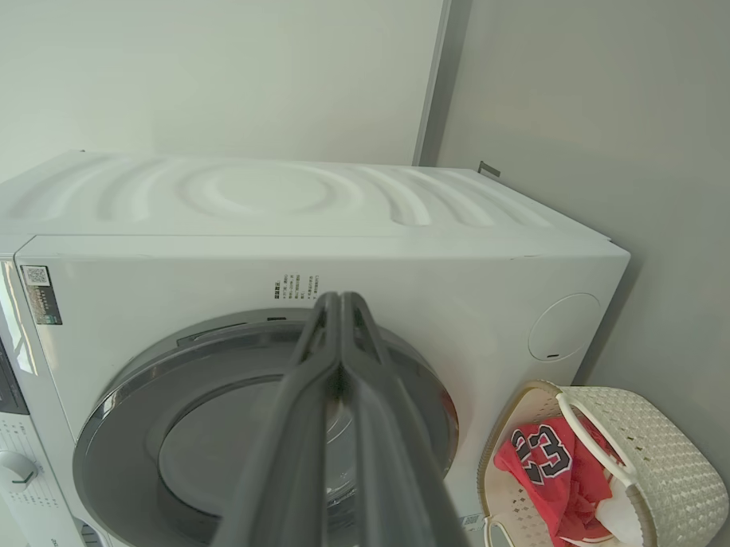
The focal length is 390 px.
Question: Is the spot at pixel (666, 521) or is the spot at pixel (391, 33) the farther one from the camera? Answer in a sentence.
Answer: The spot at pixel (391, 33) is further away.

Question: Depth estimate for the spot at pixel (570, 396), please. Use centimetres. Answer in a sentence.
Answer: Its depth is about 38.8cm.

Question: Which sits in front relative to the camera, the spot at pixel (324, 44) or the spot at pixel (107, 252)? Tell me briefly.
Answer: The spot at pixel (107, 252), I think.

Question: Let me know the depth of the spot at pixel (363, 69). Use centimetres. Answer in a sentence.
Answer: The depth is 77.4cm.

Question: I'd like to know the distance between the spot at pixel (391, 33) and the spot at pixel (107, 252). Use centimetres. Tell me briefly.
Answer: roughly 69.3cm

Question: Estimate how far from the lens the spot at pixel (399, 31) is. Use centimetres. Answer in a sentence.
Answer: I'd say 75.1cm.

